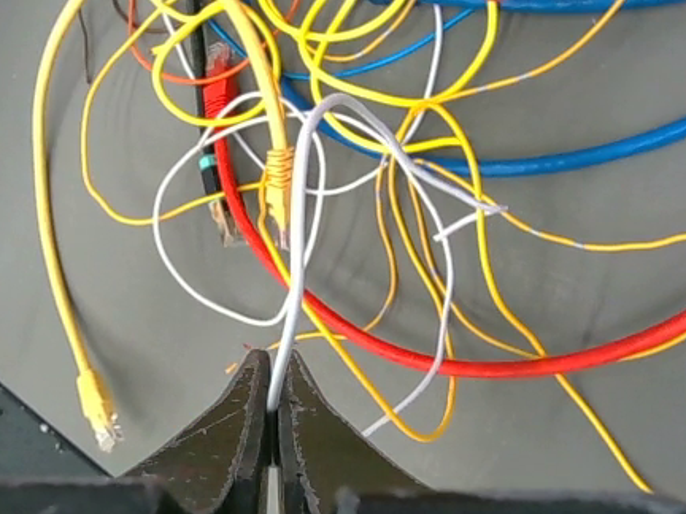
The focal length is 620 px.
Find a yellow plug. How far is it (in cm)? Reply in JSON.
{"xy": [94, 398], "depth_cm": 31.3}
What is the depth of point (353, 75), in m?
0.255
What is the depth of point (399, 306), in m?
0.246
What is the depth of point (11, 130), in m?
0.372
